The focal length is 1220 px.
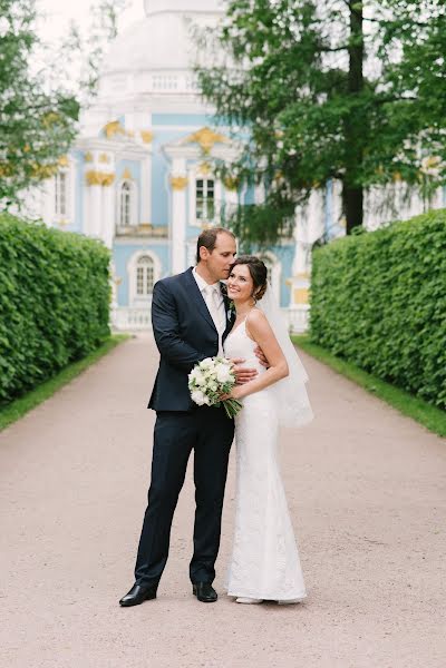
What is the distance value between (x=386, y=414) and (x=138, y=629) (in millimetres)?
8752

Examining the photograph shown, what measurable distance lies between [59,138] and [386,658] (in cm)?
2323

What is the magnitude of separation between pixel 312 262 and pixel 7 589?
2286 centimetres

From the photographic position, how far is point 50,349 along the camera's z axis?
16.8m

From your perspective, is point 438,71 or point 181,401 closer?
point 181,401

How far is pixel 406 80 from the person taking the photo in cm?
2022

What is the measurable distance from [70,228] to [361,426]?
41960mm

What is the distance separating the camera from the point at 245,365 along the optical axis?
5859 millimetres

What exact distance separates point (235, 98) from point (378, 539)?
23646mm

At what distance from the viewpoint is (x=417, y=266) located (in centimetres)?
1435

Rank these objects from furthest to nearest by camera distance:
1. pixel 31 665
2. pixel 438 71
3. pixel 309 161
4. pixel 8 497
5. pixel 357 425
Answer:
1. pixel 309 161
2. pixel 438 71
3. pixel 357 425
4. pixel 8 497
5. pixel 31 665

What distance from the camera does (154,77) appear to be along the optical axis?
56344 millimetres

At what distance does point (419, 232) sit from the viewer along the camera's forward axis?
14.3 m

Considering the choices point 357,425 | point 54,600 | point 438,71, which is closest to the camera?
point 54,600

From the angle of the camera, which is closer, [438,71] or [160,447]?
[160,447]

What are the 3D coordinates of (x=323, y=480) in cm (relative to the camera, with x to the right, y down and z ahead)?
(77, 113, 935)

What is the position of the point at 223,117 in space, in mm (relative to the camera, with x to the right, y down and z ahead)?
(14, -5397, 30312)

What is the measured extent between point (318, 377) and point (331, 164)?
321 inches

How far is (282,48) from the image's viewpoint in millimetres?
26500

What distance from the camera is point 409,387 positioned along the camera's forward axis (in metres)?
15.4

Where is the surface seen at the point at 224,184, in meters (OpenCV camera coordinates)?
(0.04, -3.76, 30.53)

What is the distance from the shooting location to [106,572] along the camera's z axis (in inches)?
250
